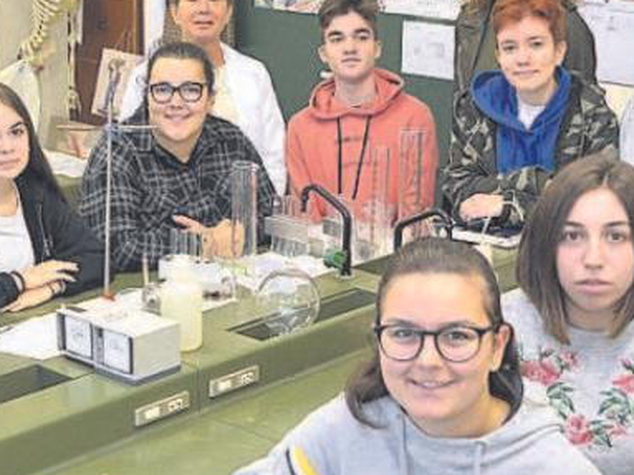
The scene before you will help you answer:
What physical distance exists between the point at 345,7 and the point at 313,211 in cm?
55

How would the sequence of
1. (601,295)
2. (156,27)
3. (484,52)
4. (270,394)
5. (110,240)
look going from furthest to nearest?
(156,27) → (484,52) → (110,240) → (270,394) → (601,295)

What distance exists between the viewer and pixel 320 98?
141 inches

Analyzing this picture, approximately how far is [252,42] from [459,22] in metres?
2.82

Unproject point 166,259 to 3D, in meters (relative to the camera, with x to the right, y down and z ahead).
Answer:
(-0.32, 0.05, 2.81)

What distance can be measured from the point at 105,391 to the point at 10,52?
528cm

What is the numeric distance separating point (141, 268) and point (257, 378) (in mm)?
716

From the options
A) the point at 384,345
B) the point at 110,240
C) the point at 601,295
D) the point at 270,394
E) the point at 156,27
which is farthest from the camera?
the point at 156,27

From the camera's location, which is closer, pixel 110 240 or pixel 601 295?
pixel 601 295

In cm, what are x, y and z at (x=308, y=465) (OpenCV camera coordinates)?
(-1, 33, 188)

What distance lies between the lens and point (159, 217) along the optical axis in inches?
126

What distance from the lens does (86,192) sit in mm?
3294

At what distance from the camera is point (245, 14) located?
6.55m

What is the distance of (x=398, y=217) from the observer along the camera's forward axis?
330 centimetres

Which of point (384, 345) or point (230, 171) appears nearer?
point (384, 345)

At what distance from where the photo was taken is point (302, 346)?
2.68 metres

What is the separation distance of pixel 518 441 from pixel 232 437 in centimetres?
74

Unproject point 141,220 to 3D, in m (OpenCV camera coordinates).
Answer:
(-0.43, -0.04, 3.20)

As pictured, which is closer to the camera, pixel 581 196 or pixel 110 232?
pixel 581 196

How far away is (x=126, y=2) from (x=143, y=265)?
4.27 meters

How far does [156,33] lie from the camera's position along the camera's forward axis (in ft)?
22.7

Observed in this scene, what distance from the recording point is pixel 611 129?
324 cm

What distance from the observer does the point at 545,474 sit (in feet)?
5.85
